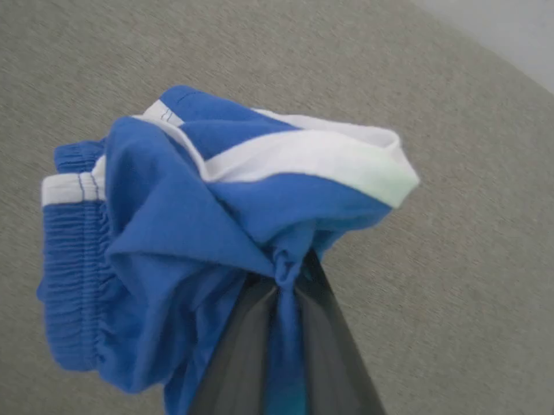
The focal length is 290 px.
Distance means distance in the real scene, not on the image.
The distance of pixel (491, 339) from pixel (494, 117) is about 19.7 centimeters.
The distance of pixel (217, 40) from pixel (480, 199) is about 24.7 centimeters.
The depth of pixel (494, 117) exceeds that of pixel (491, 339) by 4.5 centimeters.
